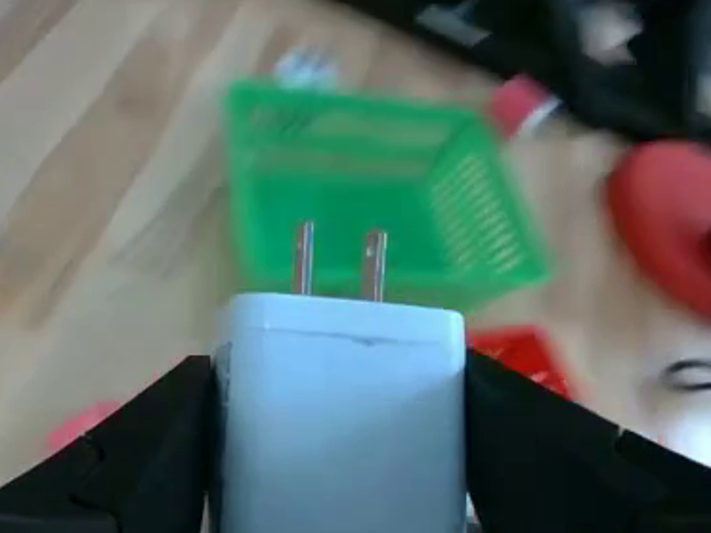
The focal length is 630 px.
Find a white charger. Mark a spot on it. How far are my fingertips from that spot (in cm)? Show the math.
Where the fingertips would meet: at (351, 392), depth ≈ 10.9 cm
White charger: at (339, 486), depth ≈ 9.1 cm
Ahead = object depth - fingertip depth = 9.1 - 10.9 = -1.8 cm
Right of the fingertips ≈ -0.3 cm
Down from the fingertips ≈ 1.1 cm
Distance = sqrt(ahead^2 + right^2 + down^2) = sqrt((-1.8)^2 + (-0.3)^2 + 1.1^2) = 2.1 cm
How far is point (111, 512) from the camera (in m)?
0.060
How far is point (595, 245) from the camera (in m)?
0.408
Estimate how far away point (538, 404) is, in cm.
8.2
